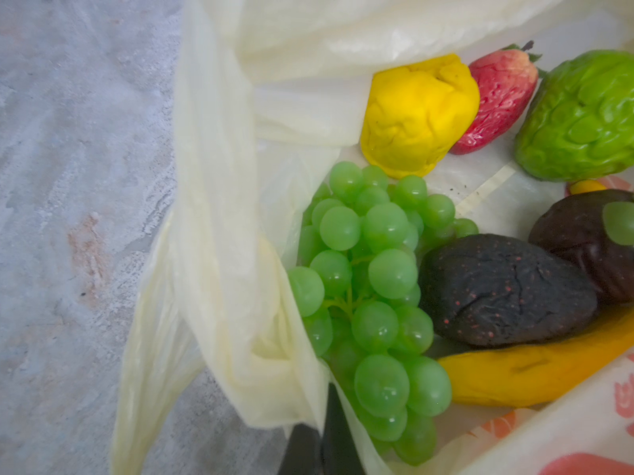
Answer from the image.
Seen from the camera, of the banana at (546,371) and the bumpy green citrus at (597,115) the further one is the bumpy green citrus.
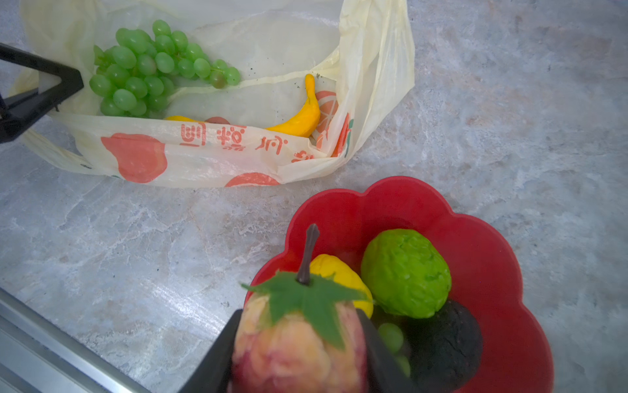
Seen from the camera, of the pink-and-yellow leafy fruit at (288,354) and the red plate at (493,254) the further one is the red plate.
